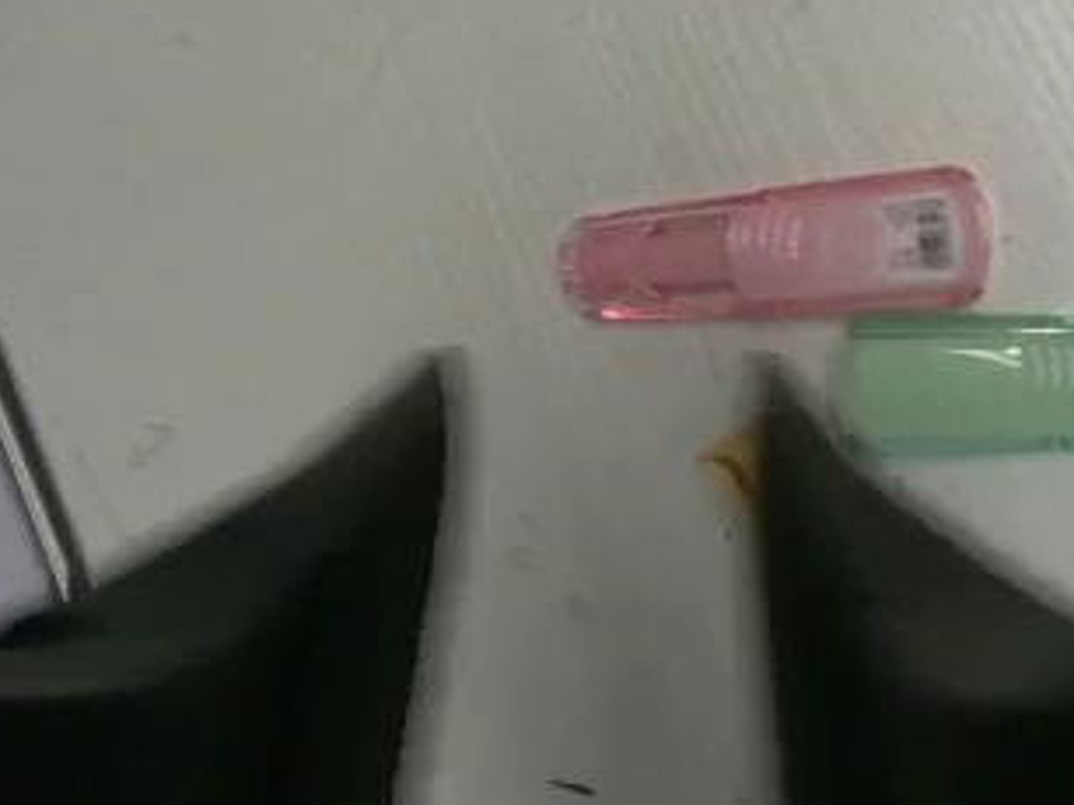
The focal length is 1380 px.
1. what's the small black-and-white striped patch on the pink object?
a barcode label
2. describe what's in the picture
A gripper's two dark fingers are open over a scuffed whitish surface, with a translucent pink case and a similar green one ahead on the right, a small yellowish mark by the right finger, and part of a dark-edged object at the left edge.
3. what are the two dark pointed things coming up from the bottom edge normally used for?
gripping and picking up objects
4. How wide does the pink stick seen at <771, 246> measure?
2.6 cm.
